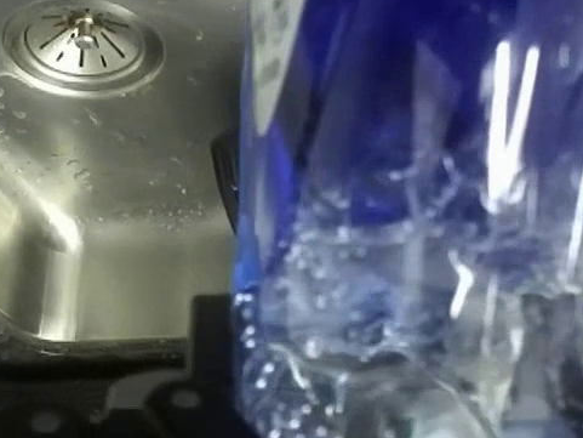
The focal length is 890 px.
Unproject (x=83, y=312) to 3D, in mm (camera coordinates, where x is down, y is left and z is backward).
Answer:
(88, 198, -828)

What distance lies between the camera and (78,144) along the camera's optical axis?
29.09 inches

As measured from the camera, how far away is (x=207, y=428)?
0.375 feet

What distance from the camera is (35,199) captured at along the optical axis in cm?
79.3

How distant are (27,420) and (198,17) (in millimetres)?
520

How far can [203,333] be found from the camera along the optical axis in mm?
144

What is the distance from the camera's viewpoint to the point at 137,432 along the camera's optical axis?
120mm

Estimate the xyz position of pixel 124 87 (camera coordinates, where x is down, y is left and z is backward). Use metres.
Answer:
(-0.100, 0.129, -0.677)

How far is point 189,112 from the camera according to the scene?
2.317 ft

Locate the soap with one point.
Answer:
[468, 41]

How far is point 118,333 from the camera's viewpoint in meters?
0.817

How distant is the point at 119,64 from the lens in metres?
0.653

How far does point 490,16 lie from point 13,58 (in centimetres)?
55.6
